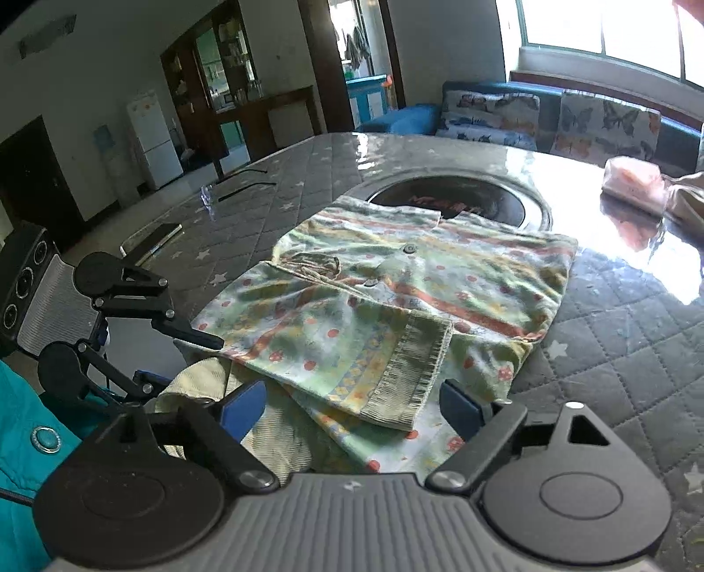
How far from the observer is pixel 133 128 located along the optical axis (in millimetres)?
3200

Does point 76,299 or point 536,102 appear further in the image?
point 536,102

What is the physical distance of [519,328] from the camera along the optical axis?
23.6cm

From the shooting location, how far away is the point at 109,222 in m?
3.511

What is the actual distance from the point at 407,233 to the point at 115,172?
5028 mm

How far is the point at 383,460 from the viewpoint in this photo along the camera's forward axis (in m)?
0.177

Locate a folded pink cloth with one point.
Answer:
(634, 178)

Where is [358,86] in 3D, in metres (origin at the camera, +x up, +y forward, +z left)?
(2.354, 2.966, -0.076)

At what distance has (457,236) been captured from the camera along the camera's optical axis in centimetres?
36.1

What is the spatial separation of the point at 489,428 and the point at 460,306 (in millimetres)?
203

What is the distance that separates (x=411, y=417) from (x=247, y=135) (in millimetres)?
3652

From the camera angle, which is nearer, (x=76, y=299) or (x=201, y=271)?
(x=76, y=299)

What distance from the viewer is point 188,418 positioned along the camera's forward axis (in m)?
0.077

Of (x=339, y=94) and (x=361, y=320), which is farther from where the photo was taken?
(x=339, y=94)

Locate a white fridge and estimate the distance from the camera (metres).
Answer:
[152,141], 3.476 metres

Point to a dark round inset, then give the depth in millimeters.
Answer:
(458, 207), 421 millimeters

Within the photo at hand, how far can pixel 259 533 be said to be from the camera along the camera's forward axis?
1.62 inches

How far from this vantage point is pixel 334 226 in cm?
41.1

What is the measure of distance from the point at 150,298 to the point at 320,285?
15.0 cm

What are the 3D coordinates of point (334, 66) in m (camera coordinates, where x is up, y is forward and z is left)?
(2.116, 2.354, 0.152)
